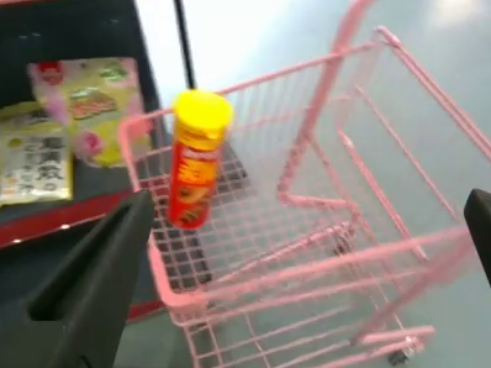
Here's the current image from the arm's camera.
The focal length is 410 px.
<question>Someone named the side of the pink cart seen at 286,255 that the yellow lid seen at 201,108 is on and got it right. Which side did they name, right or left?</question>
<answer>left</answer>
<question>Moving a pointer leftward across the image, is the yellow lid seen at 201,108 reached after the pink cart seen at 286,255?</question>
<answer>yes</answer>
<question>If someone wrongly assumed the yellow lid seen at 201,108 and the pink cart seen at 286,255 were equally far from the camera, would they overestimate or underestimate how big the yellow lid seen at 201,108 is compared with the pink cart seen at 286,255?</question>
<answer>overestimate</answer>
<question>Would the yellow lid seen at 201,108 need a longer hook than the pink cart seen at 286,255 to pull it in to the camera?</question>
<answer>no</answer>
